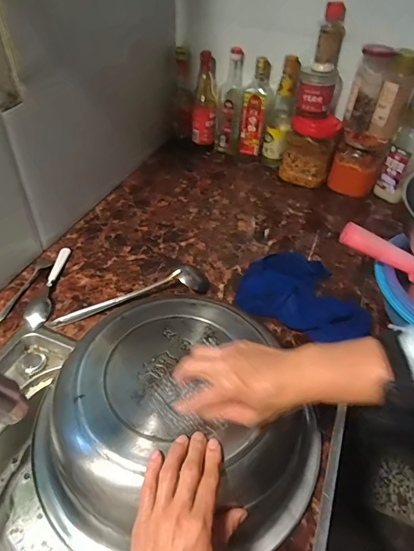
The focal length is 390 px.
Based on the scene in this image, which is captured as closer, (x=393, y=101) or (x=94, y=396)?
(x=94, y=396)

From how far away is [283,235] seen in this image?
817 mm

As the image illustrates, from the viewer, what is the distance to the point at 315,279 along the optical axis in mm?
691

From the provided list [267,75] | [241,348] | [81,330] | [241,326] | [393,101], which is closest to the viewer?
[241,348]

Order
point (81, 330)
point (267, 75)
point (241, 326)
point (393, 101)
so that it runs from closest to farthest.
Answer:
point (241, 326) → point (81, 330) → point (393, 101) → point (267, 75)

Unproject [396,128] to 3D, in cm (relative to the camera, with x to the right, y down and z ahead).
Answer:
(40.5, -31.4, 82.9)

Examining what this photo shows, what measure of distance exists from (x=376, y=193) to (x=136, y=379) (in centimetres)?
75.8

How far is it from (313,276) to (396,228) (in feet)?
0.991

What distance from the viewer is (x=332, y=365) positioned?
1.160ft

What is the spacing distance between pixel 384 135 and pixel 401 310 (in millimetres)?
477

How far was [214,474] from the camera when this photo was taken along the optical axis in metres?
0.357

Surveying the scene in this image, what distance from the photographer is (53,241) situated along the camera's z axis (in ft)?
2.488

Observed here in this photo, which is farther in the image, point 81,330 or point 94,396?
point 81,330

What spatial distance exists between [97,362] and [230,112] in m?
0.775

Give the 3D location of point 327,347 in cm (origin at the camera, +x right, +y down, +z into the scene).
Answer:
(11.6, 6.9, 37.3)

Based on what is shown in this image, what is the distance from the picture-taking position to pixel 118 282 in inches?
27.38

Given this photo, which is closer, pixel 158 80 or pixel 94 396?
pixel 94 396

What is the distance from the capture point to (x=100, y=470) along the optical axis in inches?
14.94

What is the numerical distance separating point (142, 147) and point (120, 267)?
0.442m

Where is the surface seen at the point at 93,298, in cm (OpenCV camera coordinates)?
(-19.5, 3.9, 66.7)

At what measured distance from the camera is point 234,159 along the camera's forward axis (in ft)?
3.411

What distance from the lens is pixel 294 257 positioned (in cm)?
74.9

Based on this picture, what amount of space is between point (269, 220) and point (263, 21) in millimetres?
428
